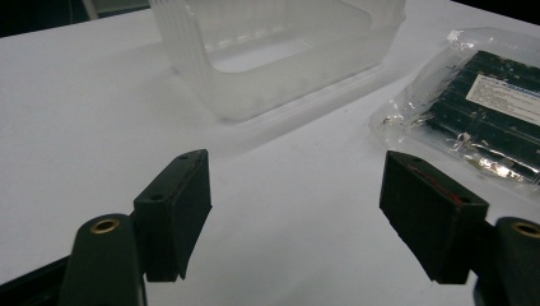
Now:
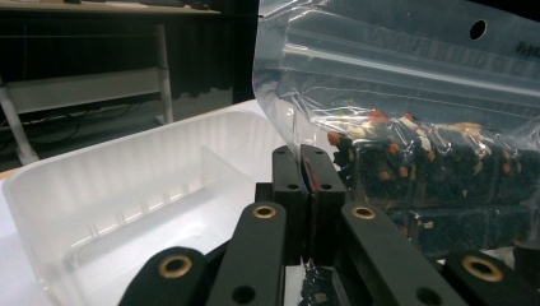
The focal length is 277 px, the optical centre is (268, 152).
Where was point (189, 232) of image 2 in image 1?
[272, 59]
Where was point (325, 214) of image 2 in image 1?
on the gripper
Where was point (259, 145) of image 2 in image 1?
out of view
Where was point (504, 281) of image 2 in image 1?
on the gripper
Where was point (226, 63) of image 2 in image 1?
out of view
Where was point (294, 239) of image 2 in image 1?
on the gripper
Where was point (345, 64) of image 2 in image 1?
out of view
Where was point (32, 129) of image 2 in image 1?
hidden
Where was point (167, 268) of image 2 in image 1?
on the gripper
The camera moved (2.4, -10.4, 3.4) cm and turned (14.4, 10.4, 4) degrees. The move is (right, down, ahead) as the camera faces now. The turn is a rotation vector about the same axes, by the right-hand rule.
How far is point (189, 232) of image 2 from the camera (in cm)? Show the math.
Same point in image 1: (272, 59)
Lens distortion: small
Without the rotation = (272, 59) rotated by (-14.4, -10.4, -4) degrees = (218, 133)
Shift in y = 133 − 232 = -99 px
Pixels from centre = 133 − 152 = -19 px
Depth = (focal length × move down − pixels from centre × move ahead) / shift = (277 × (-10.4) − (-19) × 3.4) / (-99) = (-2880.8 − (-64.6)) / (-99) = -2816.2 / (-99) = 28.4 cm
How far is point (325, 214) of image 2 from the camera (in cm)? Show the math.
Same point in image 1: it moves with the camera, so can't triangulate
Depth ≈ 7.8 cm
